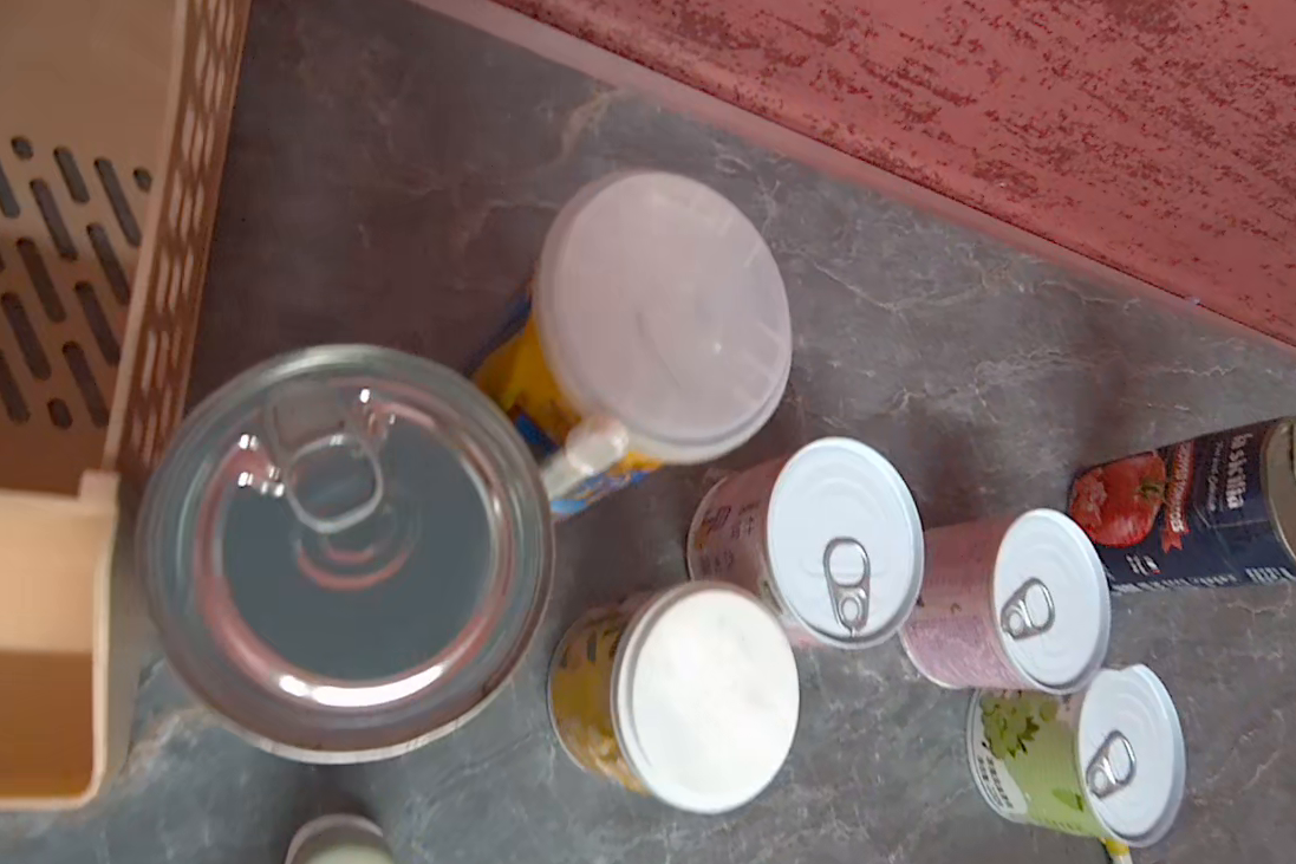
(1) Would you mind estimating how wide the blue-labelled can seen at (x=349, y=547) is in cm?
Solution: Roughly 8.6 centimetres.
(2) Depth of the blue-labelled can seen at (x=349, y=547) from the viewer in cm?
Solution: Roughly 17.8 centimetres.
